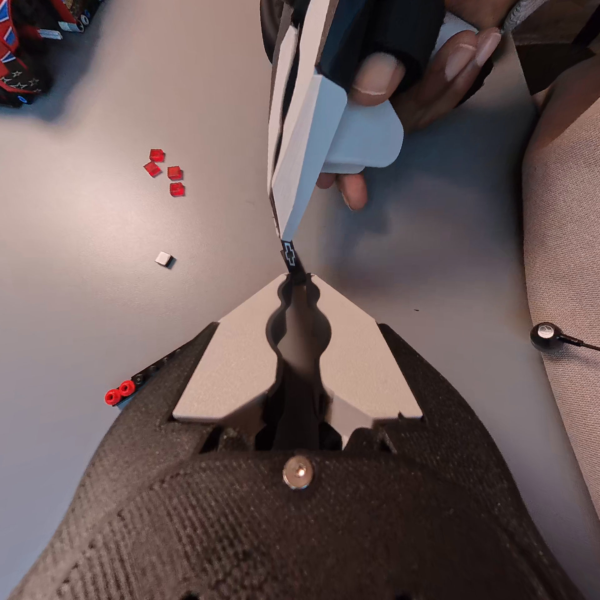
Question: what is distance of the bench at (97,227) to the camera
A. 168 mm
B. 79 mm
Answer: A

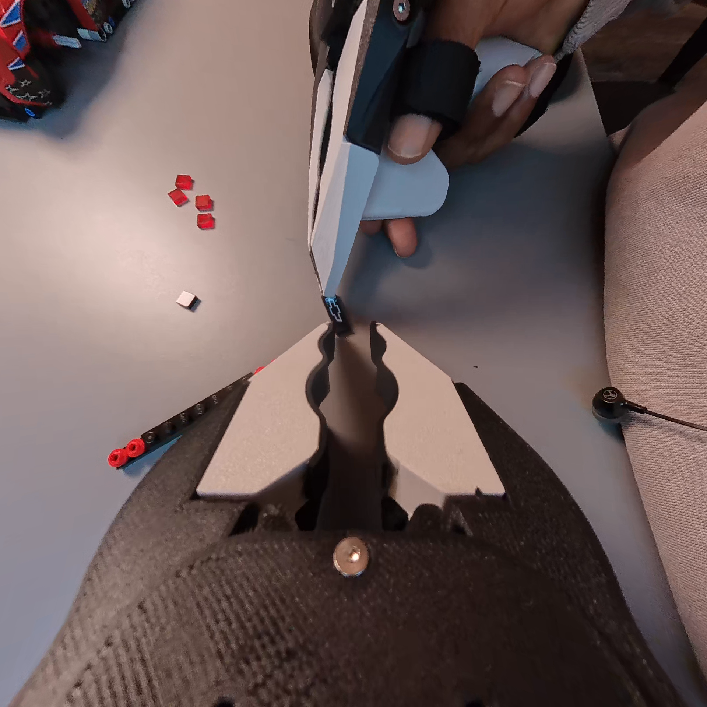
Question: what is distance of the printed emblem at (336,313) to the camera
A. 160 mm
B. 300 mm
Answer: A

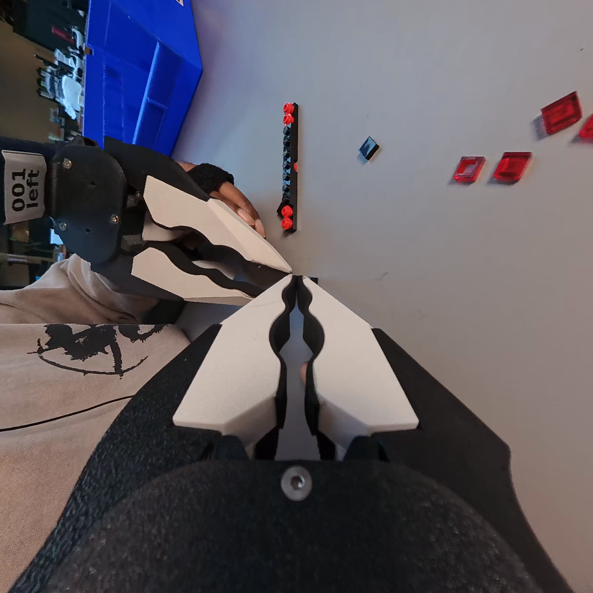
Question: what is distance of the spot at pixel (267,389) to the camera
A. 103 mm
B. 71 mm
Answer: B

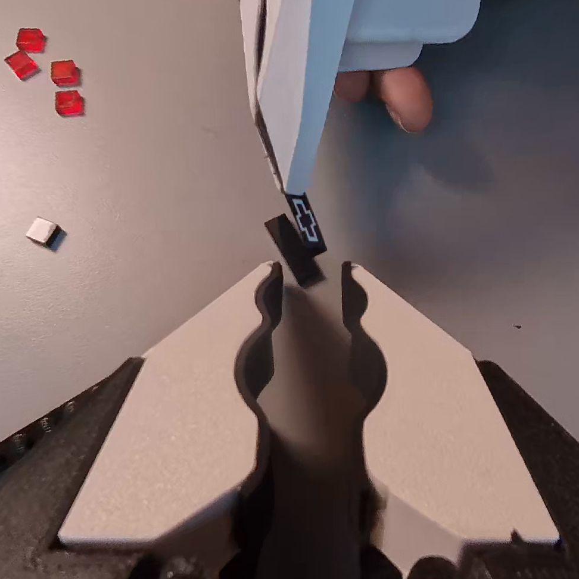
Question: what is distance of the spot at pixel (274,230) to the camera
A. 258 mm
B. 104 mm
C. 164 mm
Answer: C

